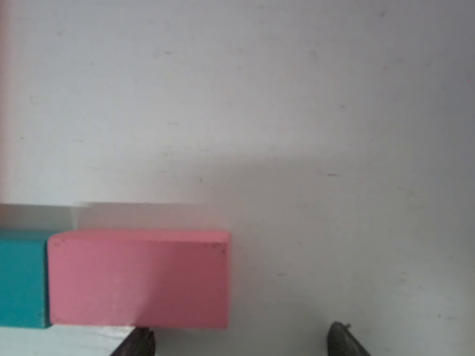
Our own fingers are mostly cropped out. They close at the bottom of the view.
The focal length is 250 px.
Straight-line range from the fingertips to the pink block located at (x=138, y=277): 1.8 inches.
